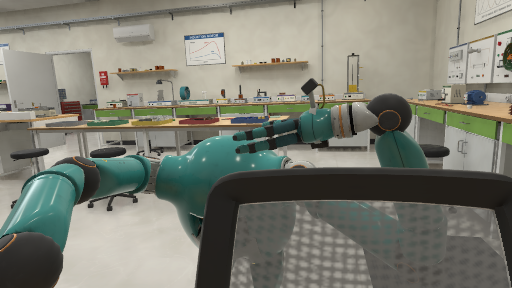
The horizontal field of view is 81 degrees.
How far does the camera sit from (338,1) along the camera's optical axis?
17.331ft

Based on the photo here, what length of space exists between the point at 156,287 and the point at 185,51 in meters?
5.106

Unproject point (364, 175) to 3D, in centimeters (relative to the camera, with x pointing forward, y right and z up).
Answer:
(38.0, 13.6, -4.0)

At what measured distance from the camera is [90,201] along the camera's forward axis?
9.798ft

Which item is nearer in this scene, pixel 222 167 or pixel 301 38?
pixel 222 167

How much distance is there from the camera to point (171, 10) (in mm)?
5758

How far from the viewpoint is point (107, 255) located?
2099mm

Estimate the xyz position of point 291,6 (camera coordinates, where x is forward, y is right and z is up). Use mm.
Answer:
(5458, 641, 2483)

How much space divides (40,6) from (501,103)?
8237 mm

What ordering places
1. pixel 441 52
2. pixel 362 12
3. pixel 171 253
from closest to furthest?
pixel 171 253 < pixel 441 52 < pixel 362 12

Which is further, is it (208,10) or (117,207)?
(208,10)

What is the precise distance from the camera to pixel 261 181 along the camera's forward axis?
0.390m

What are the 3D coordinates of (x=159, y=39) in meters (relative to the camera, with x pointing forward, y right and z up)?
(6.091, -1.945, 2.106)

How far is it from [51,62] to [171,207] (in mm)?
5928

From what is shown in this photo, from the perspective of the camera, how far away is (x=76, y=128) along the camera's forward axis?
340.3 cm

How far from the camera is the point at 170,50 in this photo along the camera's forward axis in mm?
6085

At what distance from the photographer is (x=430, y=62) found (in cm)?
515.8

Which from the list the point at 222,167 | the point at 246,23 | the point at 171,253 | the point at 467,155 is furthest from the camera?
the point at 246,23

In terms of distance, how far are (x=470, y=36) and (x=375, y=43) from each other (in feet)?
5.240

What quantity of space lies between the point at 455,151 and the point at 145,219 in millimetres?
2776

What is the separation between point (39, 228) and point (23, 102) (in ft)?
23.905

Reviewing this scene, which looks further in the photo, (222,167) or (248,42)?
(248,42)

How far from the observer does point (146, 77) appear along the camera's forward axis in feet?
20.673
